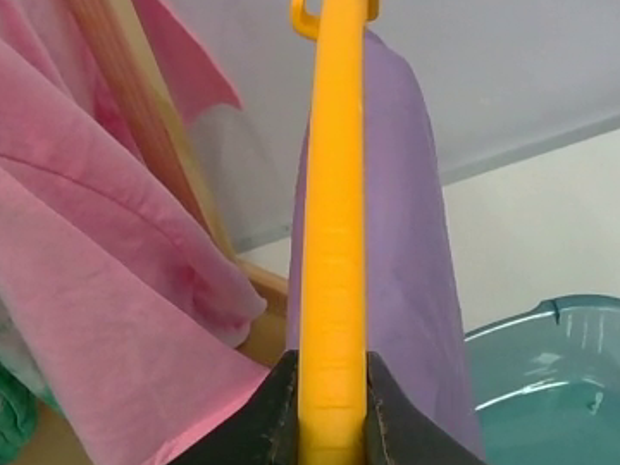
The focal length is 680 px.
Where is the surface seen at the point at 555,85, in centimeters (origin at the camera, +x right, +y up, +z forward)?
(27.8, 16.6, 76.6)

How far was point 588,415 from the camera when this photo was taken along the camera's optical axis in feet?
1.85

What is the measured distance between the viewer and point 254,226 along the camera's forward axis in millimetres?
782

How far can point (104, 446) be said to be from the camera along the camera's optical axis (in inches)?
11.56

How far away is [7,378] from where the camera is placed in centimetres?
39.0

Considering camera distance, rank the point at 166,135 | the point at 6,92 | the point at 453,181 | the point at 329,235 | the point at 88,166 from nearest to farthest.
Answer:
1. the point at 329,235
2. the point at 6,92
3. the point at 88,166
4. the point at 166,135
5. the point at 453,181

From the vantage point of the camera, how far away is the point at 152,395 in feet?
0.91

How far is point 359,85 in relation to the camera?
137mm

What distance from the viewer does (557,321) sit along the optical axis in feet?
1.80

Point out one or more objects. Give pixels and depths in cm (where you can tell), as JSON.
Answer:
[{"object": "orange hanger", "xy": [336, 197]}, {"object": "pink garment", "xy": [30, 197], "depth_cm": 21.1}]

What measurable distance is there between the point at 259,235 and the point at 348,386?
2.259 feet

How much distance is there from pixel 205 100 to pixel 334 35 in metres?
0.49

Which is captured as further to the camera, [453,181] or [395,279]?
[453,181]

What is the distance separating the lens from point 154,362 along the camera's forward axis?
268 millimetres

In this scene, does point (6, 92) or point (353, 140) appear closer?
point (353, 140)

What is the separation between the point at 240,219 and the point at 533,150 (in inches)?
13.98

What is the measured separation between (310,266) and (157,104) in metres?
0.41

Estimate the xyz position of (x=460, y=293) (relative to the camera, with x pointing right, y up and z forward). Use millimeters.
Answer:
(153, -62, 677)
